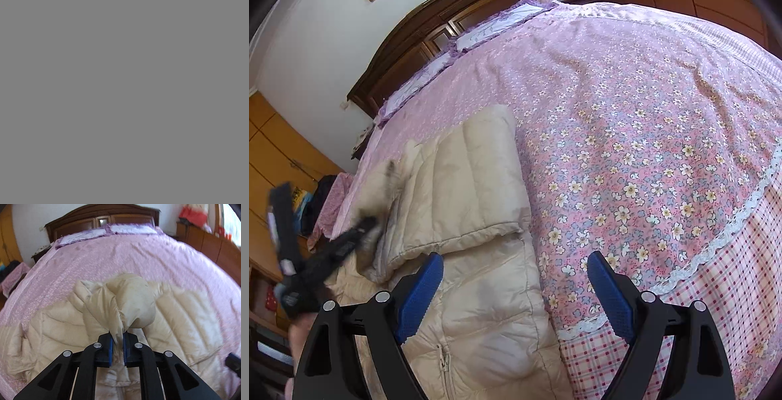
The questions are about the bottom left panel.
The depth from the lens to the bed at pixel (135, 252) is 52.3 centimetres.
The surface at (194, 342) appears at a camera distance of 14.3 centimetres.
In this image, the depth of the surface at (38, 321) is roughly 19.0 centimetres.
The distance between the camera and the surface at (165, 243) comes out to 74.5 centimetres.
